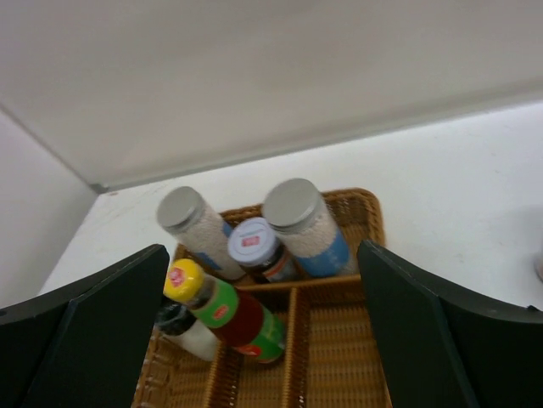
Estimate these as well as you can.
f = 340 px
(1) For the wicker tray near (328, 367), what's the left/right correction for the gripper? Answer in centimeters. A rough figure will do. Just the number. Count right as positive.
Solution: +6
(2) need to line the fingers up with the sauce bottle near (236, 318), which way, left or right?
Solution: left
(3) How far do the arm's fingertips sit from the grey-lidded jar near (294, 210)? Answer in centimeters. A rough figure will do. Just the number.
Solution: 16
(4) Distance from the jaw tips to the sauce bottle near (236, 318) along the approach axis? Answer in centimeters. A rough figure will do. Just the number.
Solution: 3
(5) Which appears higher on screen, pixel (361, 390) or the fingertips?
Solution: the fingertips
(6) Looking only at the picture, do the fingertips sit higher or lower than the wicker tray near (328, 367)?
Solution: higher
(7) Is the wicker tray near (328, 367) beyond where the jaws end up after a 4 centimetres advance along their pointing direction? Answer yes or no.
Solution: no
